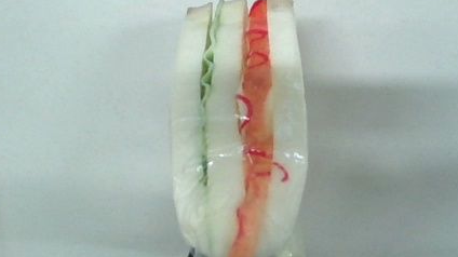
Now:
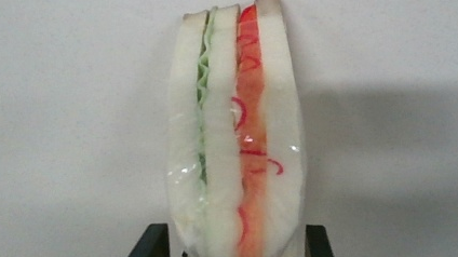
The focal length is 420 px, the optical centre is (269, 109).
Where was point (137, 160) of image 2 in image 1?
[168, 133]
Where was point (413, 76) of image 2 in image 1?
[395, 72]
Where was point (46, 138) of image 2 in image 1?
[92, 113]
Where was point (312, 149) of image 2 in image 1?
[312, 128]
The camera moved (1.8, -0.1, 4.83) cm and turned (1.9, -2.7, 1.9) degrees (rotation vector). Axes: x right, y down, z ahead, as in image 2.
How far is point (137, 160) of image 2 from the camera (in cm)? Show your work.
Same point in image 1: (168, 133)
Lens distortion: small
Without the rotation = (168, 133) rotated by (-1.9, 2.7, -1.9) degrees = (190, 150)
Parallax in x = 190 - 137 = 53 px
Pixels from centre = 190 - 269 = -79 px
Depth = (focal length · move right - pixels from centre · move ahead) / parallax = (420 · 1.8 - (-79) · 4.83) / 53 = (756 - (-381.57)) / 53 = 1137.57 / 53 = 21.5 cm
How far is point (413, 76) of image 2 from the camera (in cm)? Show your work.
Same point in image 1: (395, 72)
Lens distortion: small
Without the rotation = (395, 72) rotated by (-1.9, 2.7, -1.9) degrees = (415, 81)
Parallax in y = 81 - 76 = 5 px, too small to triangulate
Depth by eye ≈ 20.1 cm
